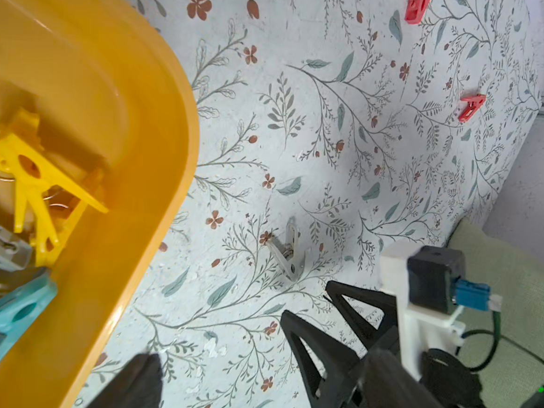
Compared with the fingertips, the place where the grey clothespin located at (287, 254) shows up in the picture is higher.
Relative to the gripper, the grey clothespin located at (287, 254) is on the right.
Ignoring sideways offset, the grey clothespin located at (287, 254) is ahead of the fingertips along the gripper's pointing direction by 19 centimetres.
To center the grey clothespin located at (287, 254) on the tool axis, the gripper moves 2 centimetres right and 10 centimetres down.
